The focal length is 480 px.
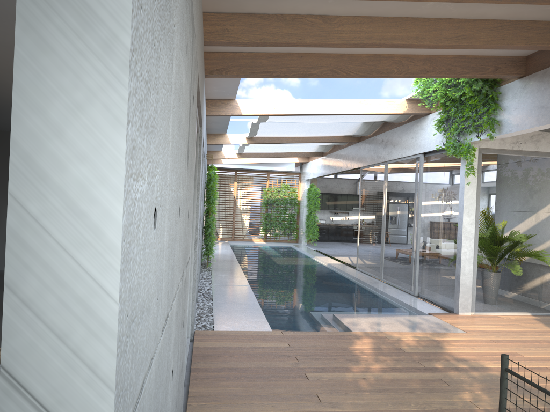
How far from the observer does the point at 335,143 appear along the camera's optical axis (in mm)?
14131

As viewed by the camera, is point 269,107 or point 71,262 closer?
point 71,262

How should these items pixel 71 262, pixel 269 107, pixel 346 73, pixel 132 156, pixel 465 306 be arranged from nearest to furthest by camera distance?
pixel 71 262 → pixel 132 156 → pixel 346 73 → pixel 465 306 → pixel 269 107

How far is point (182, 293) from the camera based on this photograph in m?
2.39

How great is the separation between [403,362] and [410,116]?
599 centimetres

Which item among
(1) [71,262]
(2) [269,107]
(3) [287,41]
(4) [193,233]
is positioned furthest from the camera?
(2) [269,107]

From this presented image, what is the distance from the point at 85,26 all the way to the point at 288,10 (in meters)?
4.20

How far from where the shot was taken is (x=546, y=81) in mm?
5751

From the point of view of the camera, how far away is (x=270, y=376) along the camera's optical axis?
442 cm

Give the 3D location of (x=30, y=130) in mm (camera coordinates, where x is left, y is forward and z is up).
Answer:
(302, 588, 93)

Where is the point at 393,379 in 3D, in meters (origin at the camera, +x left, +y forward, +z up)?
(-1.13, 4.51, -1.64)

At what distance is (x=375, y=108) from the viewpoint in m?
8.63

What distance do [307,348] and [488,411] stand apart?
2009 millimetres

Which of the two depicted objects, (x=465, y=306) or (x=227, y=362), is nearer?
(x=227, y=362)

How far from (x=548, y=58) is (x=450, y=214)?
3.02 m

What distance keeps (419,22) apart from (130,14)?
15.4 feet

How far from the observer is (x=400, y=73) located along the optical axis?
5.94 metres

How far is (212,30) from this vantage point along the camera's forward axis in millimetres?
4450

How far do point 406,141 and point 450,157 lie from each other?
1719 mm

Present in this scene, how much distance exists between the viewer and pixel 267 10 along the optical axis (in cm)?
446

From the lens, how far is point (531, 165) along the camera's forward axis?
7717mm

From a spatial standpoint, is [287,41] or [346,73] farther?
[346,73]

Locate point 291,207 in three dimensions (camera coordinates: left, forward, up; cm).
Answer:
(-71, 2058, -6)
